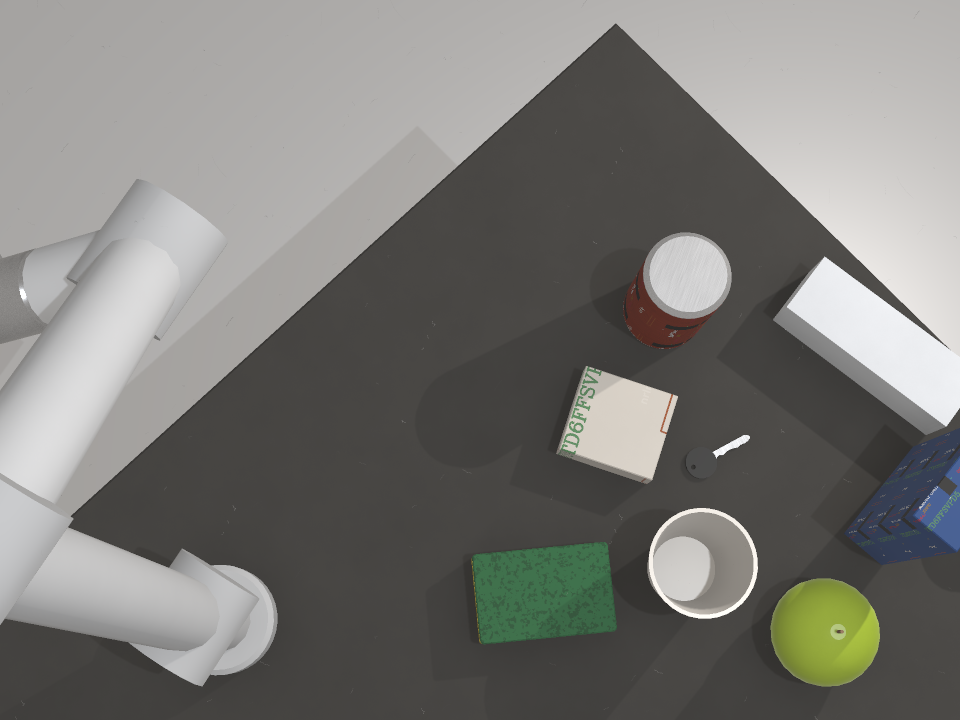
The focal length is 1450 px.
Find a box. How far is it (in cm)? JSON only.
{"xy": [915, 506], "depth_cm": 100.8}
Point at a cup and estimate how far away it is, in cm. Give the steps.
Position in the image: (702, 563)
Edges: (664, 524), (742, 602)
Size in the image = sqrt((742 - 664)**2 + (602 - 524)**2) = 110 px
Physical size ~ 8.1 cm
Depth = focal length * physical size / size in the image = 1450 * 8.1 / 110 = 106.8 cm
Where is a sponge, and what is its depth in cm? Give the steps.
Position in the image: (543, 593)
Edges: (475, 599), (611, 586)
Size in the image = sqrt((611 - 475)**2 + (599 - 586)**2) = 137 px
Physical size ~ 10.6 cm
Depth = focal length * physical size / size in the image = 1450 * 10.6 / 137 = 112.2 cm
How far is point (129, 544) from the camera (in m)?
1.14
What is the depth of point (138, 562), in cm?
78.8
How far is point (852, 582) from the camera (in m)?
1.15
